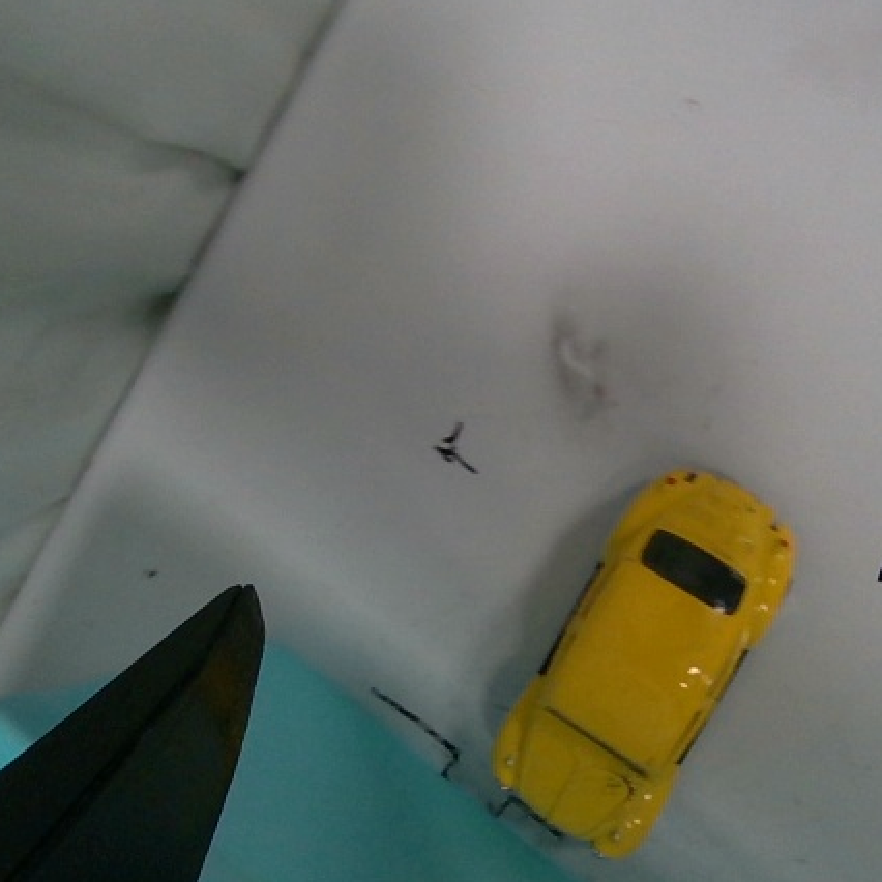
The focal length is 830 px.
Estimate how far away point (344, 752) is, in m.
0.229
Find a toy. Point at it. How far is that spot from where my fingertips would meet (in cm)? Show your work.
Where the fingertips would meet: pixel (579, 592), depth ≈ 10.2 cm
Toy: pixel (651, 686), depth ≈ 19.3 cm
Forward = object depth − fingertip depth = 19.3 − 10.2 = 9.1 cm
Right of the fingertips ≈ 2.5 cm
Down from the fingertips ≈ 4.1 cm
Total distance = √(forward² + right² + down²) = √(9.1² + 2.5² + 4.1²) = 10.3 cm
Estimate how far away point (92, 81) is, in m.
0.182
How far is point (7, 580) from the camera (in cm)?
27.6
